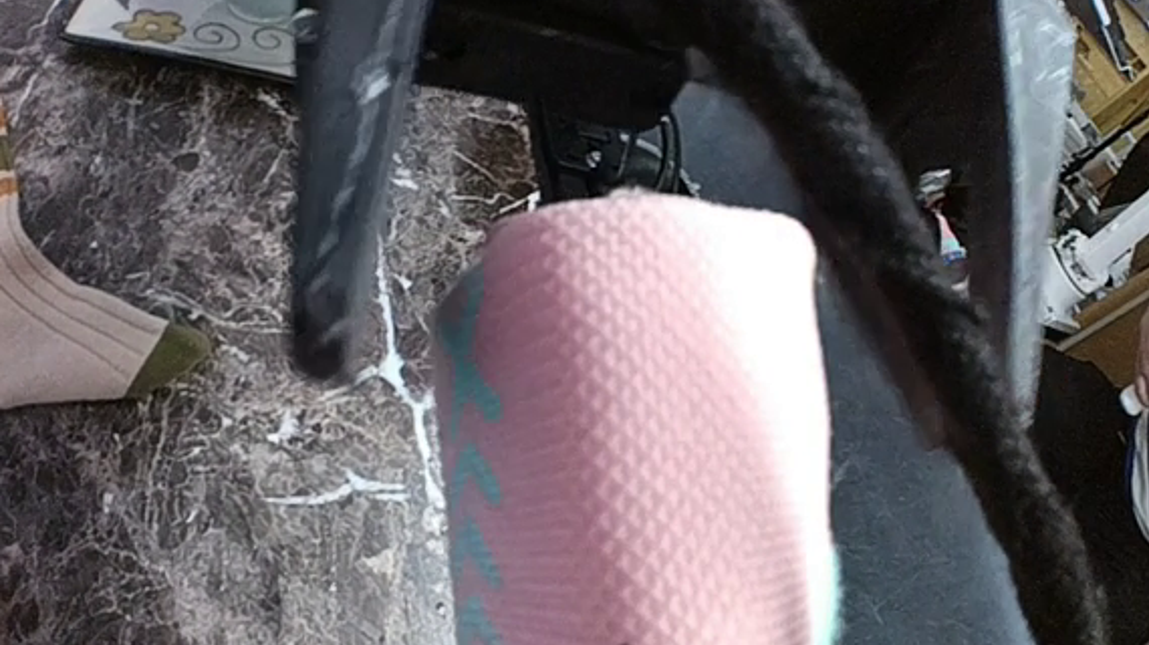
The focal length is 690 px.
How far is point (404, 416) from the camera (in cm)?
34.5
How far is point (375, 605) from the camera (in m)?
0.291
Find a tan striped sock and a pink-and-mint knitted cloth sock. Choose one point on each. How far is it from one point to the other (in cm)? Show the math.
Tan striped sock: pixel (73, 343), depth ≈ 24.7 cm
Pink-and-mint knitted cloth sock: pixel (629, 379), depth ≈ 6.1 cm
Difference in the image plane ≈ 25.5 cm
Depth difference = 24.7 - 6.1 = 18.6 cm
Total distance = √(difference in the image plane² + depth difference²) = √(25.5² + 18.6²) = 31.6 cm
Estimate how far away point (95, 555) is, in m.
0.227
